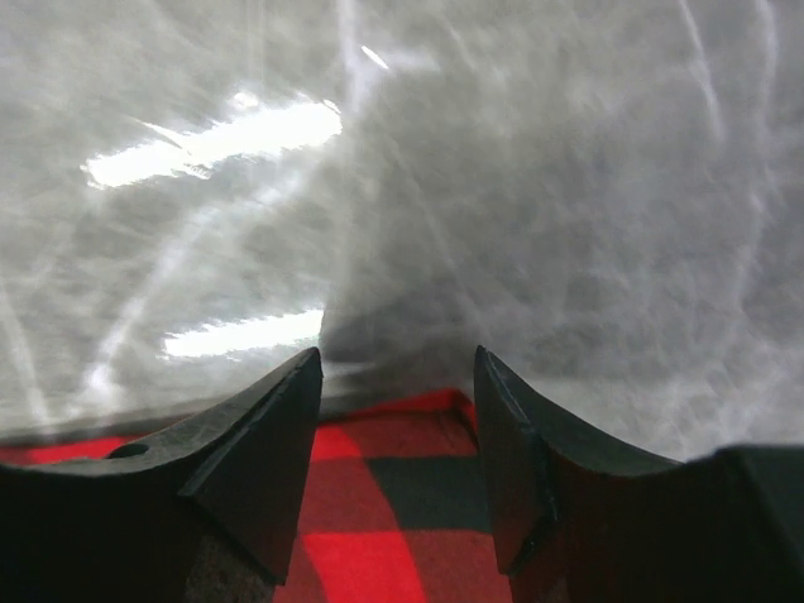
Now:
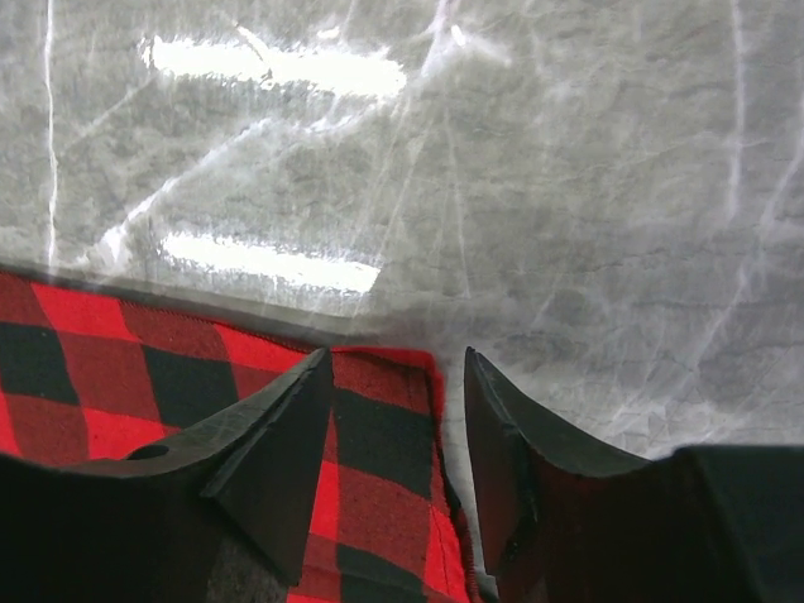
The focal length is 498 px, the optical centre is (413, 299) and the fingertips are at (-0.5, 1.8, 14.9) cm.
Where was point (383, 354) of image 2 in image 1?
[409, 405]
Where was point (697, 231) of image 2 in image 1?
[693, 172]
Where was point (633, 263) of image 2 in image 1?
[638, 227]
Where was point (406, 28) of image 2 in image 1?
[318, 68]
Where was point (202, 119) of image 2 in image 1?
[149, 231]
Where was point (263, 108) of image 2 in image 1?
[207, 200]
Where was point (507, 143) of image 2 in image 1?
[463, 148]
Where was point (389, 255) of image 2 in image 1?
[382, 302]
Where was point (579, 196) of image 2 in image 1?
[556, 176]
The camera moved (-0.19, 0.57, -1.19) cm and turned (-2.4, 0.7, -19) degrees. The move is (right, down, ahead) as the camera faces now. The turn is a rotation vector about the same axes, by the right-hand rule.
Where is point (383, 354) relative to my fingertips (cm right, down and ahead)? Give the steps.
Match in image 1: (409, 405)
Lens distortion: small
With the camera's turn undone = (409, 405) rotated by (2.4, -0.7, 19) degrees = (372, 376)
Disparity in y = 376 - 354 = 22 px
Pixels from centre = 376 - 299 = 77 px
Depth = (focal length · move down - pixels from centre · move ahead) / disparity = (498 · 0.57 - 77 · (-1.19)) / 22 = (283.86 - (-91.63)) / 22 = 375.49 / 22 = 17.1 cm
Right of the camera = (x - centre x) · depth / focal length = (383 - 413) · 17.1 / 498 = -1.0 cm
Down from the camera = (y - centre y) · depth / focal length = (354 - 299) · 17.1 / 498 = 1.9 cm
Offset = (right, down, depth) - fingertips = (-1.0, 1.9, 17.1) - (-0.5, 1.8, 14.9) = (-0.5, 0.1, 2.2) cm
Between the fingers? maybe
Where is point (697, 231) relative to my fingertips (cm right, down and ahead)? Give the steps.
Match in image 1: (693, 172)
Lens distortion: small
With the camera's turn undone = (693, 172) rotated by (2.4, -0.7, 19) degrees = (717, 249)
Disparity in x = 717 - 697 = 20 px
Pixels from centre = 717 - 413 = 304 px
Depth = (focal length · move right - pixels from centre · move ahead) / disparity = (498 · (-0.19) - 304 · (-1.19)) / 20 = (-94.62 - (-361.76)) / 20 = 267.14 / 20 = 13.4 cm
Right of the camera = (x - centre x) · depth / focal length = (697 - 413) · 13.4 / 498 = 7.6 cm
Down from the camera = (y - centre y) · depth / focal length = (231 - 299) · 13.4 / 498 = -1.8 cm
Offset = (right, down, depth) - fingertips = (7.6, -1.8, 13.4) - (-0.5, 1.8, 14.9) = (8.1, -3.6, -1.5) cm
Between the fingers? no
